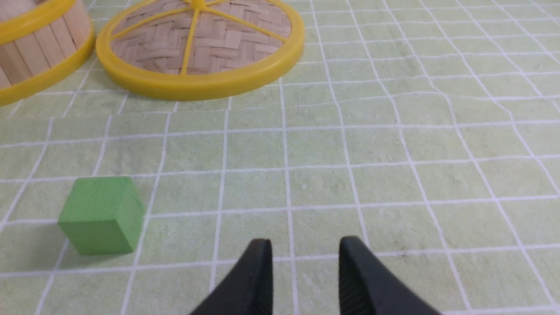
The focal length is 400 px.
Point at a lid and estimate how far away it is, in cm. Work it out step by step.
Position in the image: (201, 47)
Edge pixels: (96, 50), (302, 50)
Apparent size = 302 − 96 = 206 px
Real size ≈ 20.1 cm
Distance from the camera = focal length × real size / apparent size = 400 × 20.1 / 206 = 39.0 cm
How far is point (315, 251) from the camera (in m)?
0.239
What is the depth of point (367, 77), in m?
0.378
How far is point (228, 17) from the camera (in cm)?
38.0
